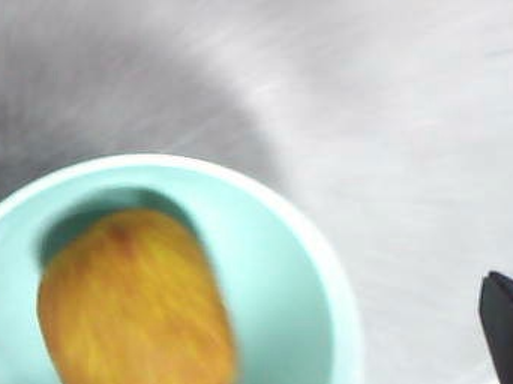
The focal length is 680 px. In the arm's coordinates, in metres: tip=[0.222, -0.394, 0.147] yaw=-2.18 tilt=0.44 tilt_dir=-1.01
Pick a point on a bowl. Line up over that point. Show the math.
Bowl: pixel (333, 296)
Going straight down, the gripper lands at: (181, 237)
Offset right in the image ≈ 0.046 m
Offset up in the image ≈ -0.018 m
Image right, in the arm's axes = (cos(yaw), sin(yaw)) = (cos(-2.18), sin(-2.18)) = (-0.572, -0.820)
Image up, in the arm's axes = (-sin(yaw), cos(yaw)) = (0.820, -0.572)
Move = offset right · image right + offset up · image up = 0.046 · (-0.572, -0.820) + (-0.018) · (0.820, -0.572) = (-0.041, -0.027) m
Target = tip + move = (0.222, -0.394) + (-0.041, -0.027) = (0.181, -0.421) m
Distance to move = √((-0.041)² + (-0.027)²) = 0.049 m
Already lined up (within 0.02 m)? 0.049 ≥ 0.02, so no
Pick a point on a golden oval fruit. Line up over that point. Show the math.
Golden oval fruit: pixel (138, 327)
Going straight down, the gripper lands at: (181, 237)
Offset right in the image ≈ -0.014 m
Offset up in the image ≈ -0.026 m
Image right, in the arm's axes = (cos(yaw), sin(yaw)) = (cos(-2.18), sin(-2.18)) = (-0.572, -0.820)
Image up, in the arm's axes = (-sin(yaw), cos(yaw)) = (0.820, -0.572)
Move = offset right · image right + offset up · image up = -0.014 · (-0.572, -0.820) + (-0.026) · (0.820, -0.572) = (-0.013, 0.026) m
Target = tip + move = (0.222, -0.394) + (-0.013, 0.026) = (0.209, -0.368) m
Distance to move = √((-0.013)² + 0.026²) = 0.029 m
Already lined up (within 0.02 m)? 0.029 ≥ 0.02, so no
